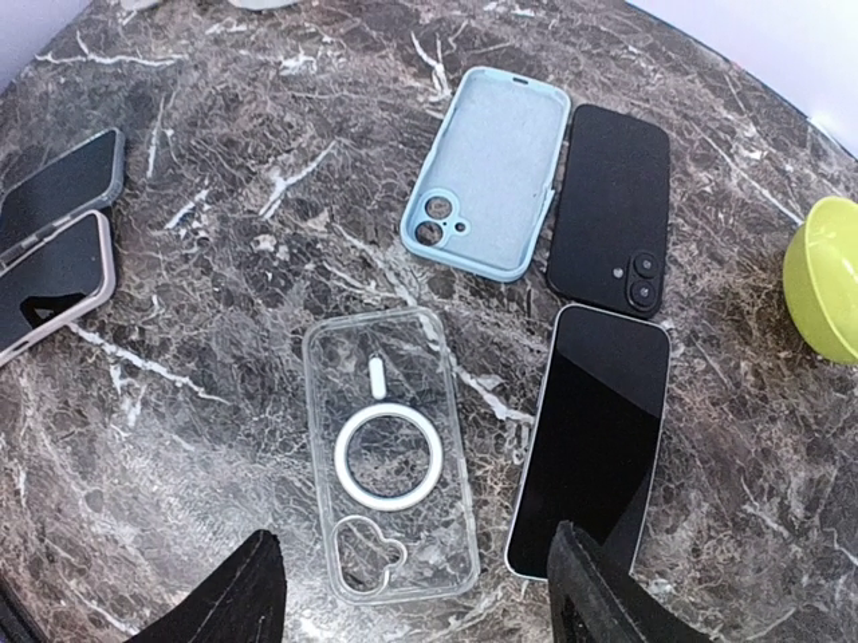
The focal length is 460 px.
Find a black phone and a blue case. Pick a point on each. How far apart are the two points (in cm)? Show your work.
Black phone: pixel (609, 241), depth ≈ 25.0 cm
Blue case: pixel (480, 194), depth ≈ 26.4 cm
Difference in the image plane ≈ 8.0 cm
Depth difference = 26.4 - 25.0 = 1.4 cm
Distance = √(difference in the image plane² + depth difference²) = √(8.0² + 1.4²) = 8.1 cm
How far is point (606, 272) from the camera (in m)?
0.245
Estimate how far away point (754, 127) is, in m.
0.280
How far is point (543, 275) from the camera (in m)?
0.253
